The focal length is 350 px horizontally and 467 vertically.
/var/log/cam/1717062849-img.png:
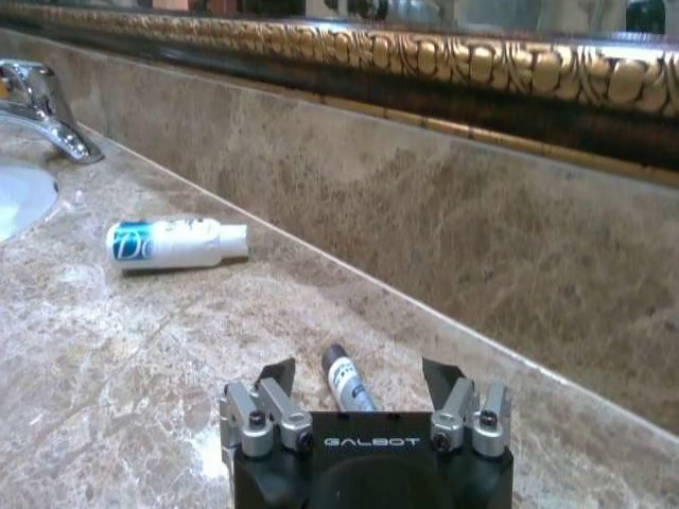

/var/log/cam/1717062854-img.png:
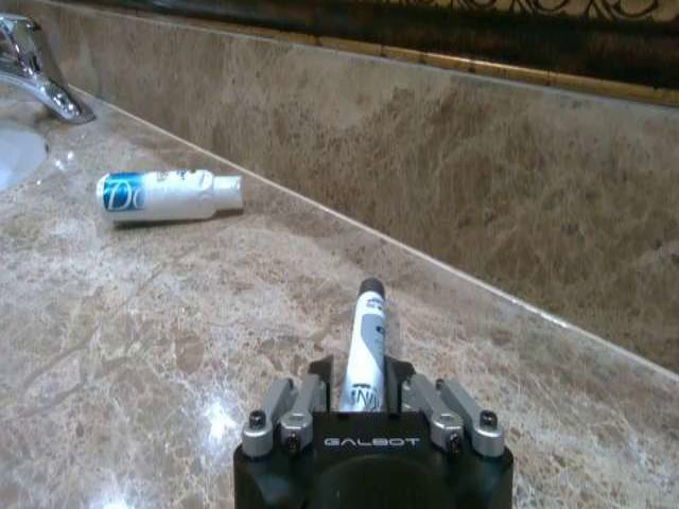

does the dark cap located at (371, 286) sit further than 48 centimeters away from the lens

no

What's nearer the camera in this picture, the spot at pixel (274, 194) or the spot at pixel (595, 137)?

spot at pixel (595, 137)

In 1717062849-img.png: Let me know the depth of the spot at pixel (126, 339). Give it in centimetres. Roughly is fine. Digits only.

30

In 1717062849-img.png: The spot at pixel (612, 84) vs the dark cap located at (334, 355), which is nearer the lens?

spot at pixel (612, 84)

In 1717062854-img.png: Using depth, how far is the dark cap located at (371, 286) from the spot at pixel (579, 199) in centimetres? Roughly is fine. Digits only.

14

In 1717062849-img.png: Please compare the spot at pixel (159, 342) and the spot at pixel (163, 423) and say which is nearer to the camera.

spot at pixel (163, 423)

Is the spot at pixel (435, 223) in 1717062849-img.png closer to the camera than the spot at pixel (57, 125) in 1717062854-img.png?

yes

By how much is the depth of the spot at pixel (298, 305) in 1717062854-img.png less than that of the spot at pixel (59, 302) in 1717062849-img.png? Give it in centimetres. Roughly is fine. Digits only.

6

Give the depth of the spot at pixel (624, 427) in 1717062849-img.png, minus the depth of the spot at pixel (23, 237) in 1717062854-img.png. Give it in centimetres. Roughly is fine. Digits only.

-12

